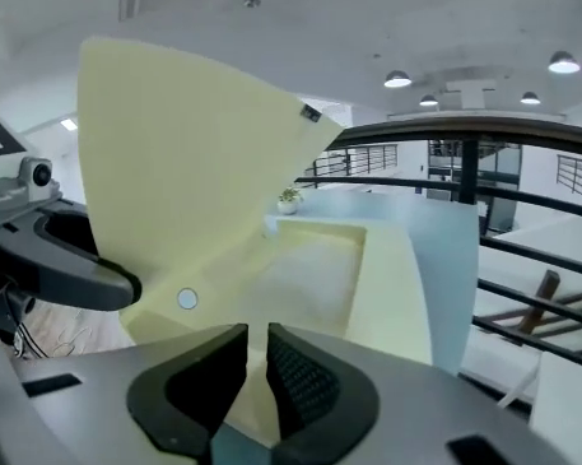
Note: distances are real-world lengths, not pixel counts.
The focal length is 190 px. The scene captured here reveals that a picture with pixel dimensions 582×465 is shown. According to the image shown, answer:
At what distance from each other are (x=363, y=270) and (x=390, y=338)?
0.09 m

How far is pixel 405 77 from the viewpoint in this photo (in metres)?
2.82

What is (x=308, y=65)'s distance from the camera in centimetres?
306.6

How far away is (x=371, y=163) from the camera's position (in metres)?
5.86

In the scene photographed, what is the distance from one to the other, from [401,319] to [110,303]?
8.34 inches

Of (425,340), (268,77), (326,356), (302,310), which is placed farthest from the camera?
(268,77)

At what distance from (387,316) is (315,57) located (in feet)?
14.91

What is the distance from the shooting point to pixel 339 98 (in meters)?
4.02

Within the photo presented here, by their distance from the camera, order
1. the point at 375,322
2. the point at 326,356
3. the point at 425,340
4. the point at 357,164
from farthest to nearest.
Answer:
the point at 357,164
the point at 375,322
the point at 425,340
the point at 326,356

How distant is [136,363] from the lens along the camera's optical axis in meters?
0.05

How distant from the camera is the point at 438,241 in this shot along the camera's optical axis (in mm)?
347

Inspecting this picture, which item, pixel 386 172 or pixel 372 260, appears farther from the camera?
pixel 386 172

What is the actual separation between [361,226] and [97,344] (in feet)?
5.68

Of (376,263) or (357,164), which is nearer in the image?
(376,263)

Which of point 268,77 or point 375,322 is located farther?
point 268,77

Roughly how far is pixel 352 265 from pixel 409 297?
0.11 m

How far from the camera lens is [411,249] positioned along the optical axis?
234mm

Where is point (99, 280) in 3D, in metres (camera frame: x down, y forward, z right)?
(0.029, 0.075, -0.107)

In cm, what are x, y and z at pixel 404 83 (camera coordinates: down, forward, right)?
(-284.7, 296.4, 230.3)

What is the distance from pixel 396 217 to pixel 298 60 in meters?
3.97

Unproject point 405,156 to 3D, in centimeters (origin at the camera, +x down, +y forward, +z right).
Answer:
(-275.1, 640.4, 426.8)

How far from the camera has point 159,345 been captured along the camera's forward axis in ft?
0.21

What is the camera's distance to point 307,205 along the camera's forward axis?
672 millimetres
